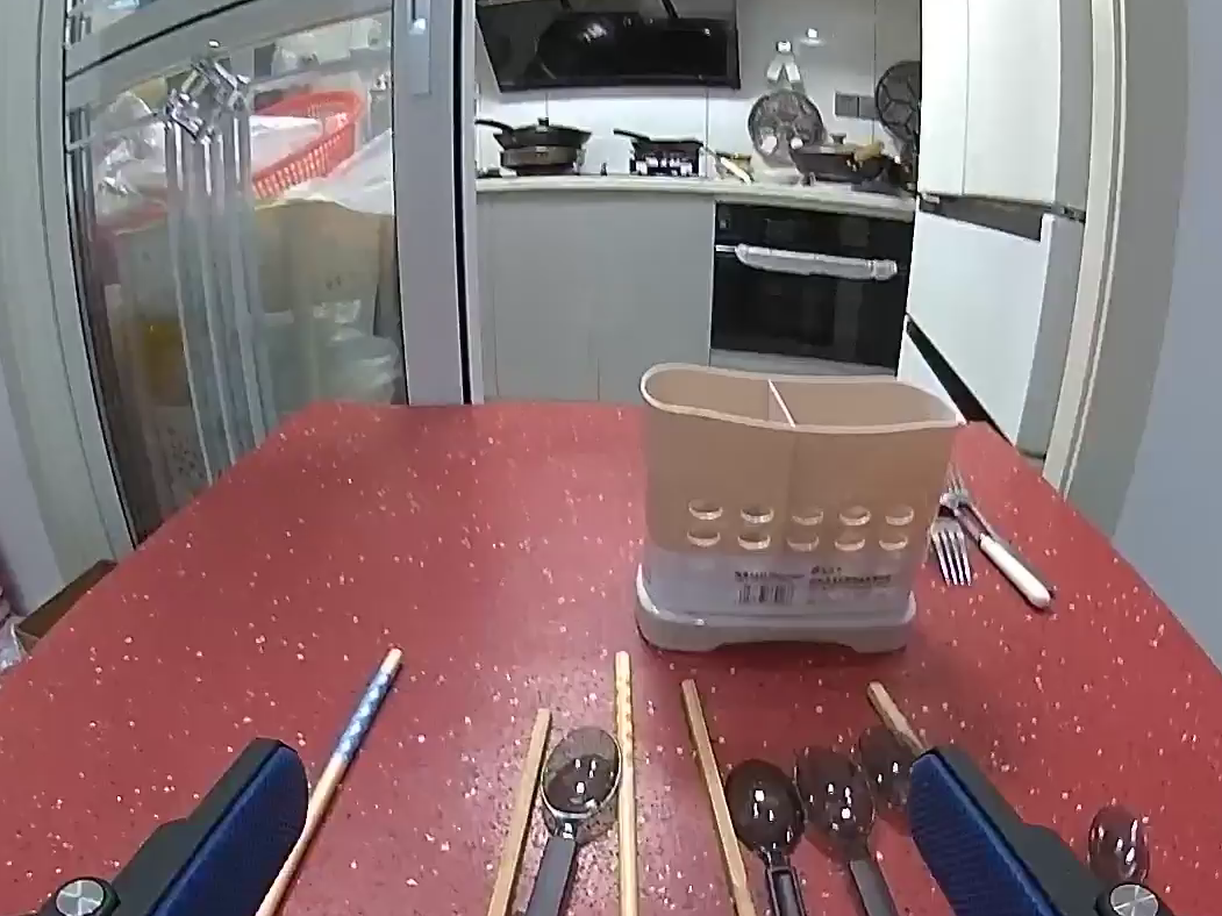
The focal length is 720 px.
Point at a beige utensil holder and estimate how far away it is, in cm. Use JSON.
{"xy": [793, 516], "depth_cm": 33.6}
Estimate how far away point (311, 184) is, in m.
0.77
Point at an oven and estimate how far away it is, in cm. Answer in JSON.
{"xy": [812, 284], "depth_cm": 192.6}
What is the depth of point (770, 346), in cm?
204.5
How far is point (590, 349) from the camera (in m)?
2.19
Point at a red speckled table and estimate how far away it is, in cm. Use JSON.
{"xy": [387, 582], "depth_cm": 43.6}
